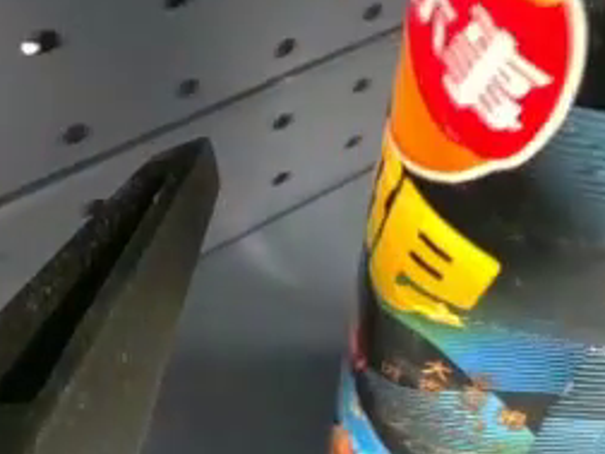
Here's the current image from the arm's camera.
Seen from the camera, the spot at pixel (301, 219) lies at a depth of 9.0in.
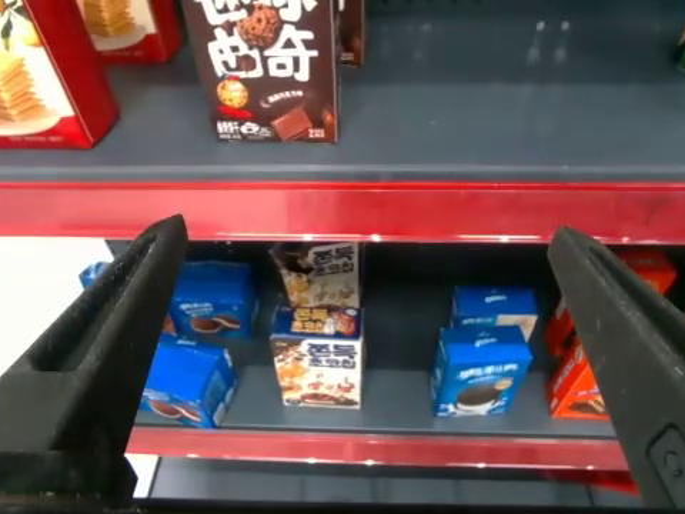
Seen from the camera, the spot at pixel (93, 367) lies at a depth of 3.0in.
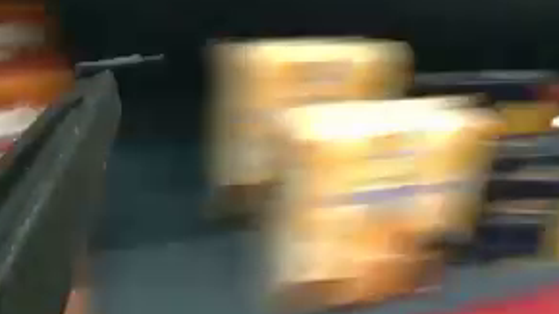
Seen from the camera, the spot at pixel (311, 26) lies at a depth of 24.3in.
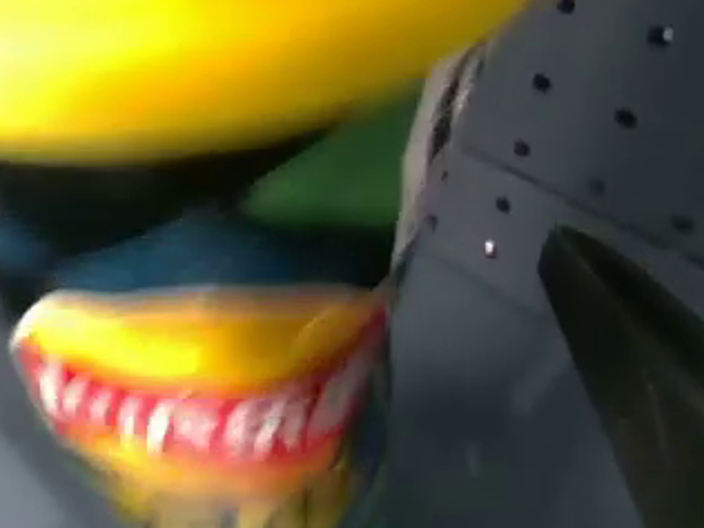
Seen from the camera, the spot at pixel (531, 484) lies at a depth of 9.8in.
